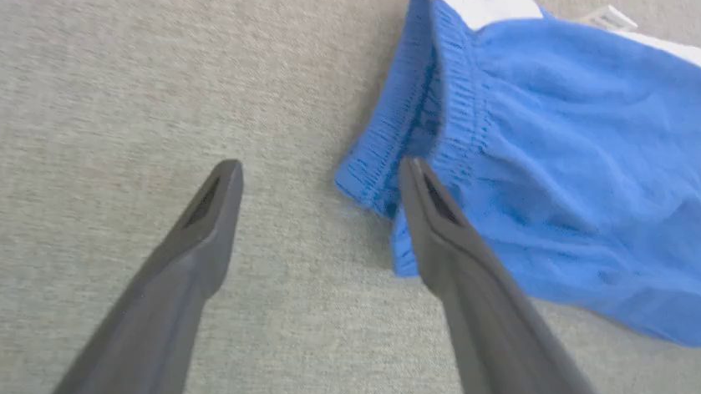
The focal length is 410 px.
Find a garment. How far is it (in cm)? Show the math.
Position in the image: (606, 143)
Opposite edges: (552, 300), (649, 37)
Apparent span = √((649 - 552)² + (300 - 37)²) = 280 px
Real span ≈ 13.8 cm
Distance from the camera = focal length × real span / apparent span = 410 × 13.8 / 280 = 20.2 cm
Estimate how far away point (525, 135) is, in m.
0.172
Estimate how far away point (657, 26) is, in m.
0.260
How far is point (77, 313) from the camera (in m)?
0.151
